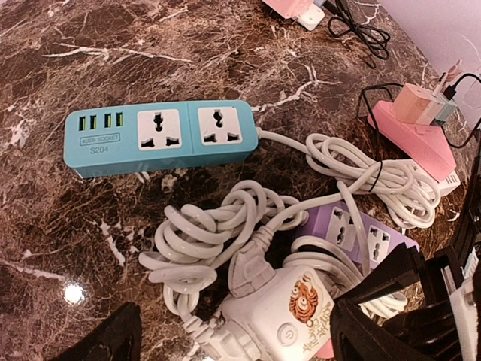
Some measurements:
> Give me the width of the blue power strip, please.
I'd put it at 5.4cm.
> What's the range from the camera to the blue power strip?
The blue power strip sits about 18.3cm away.
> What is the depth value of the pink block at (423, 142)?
Roughly 25.3cm from the viewpoint.
